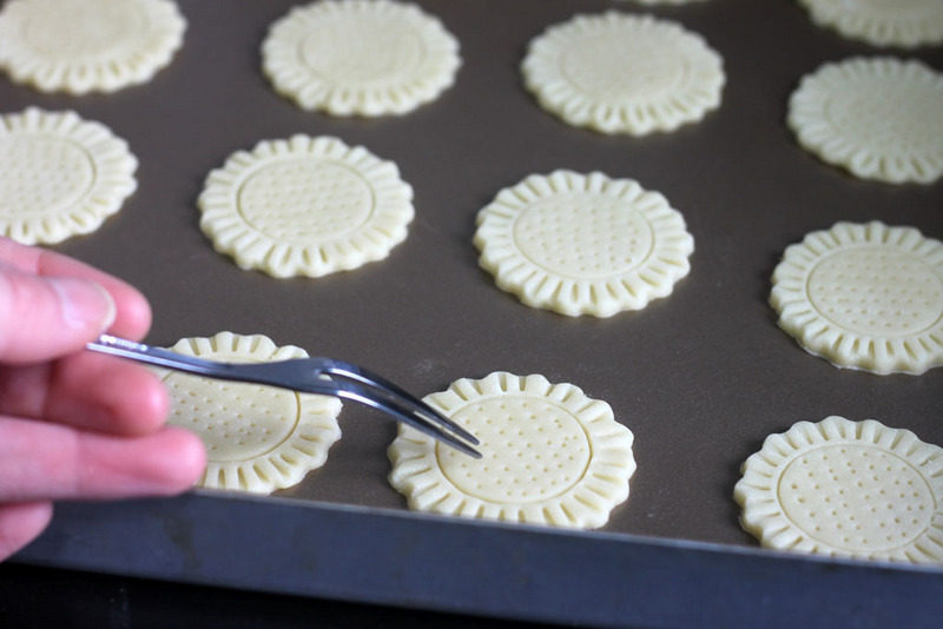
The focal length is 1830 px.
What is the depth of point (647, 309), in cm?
41.2
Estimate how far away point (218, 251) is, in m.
0.42
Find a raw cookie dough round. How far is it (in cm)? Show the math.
Position in the image: (519, 455)
Endpoints: (389, 452), (632, 457)
Apparent size = sqrt((632 - 389)^2 + (457 - 452)^2) = 243 px
Real size: about 4.9 cm
Distance = focal length * real size / apparent size = 1830 * 4.9 / 243 = 36.9 cm
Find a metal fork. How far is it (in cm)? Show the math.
Position in the image: (305, 381)
Endpoints: (86, 345), (475, 441)
Apparent size = sqrt((475 - 86)^2 + (441 - 345)^2) = 401 px
Real size: about 7.7 cm
Distance = focal length * real size / apparent size = 1830 * 7.7 / 401 = 35.1 cm
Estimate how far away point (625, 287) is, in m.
0.41
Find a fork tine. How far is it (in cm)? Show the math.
Position in the image: (397, 395)
Endpoints: (329, 359), (480, 442)
Apparent size = sqrt((480 - 329)^2 + (442 - 359)^2) = 172 px
Real size: about 3.3 cm
Distance = focal length * real size / apparent size = 1830 * 3.3 / 172 = 35.1 cm
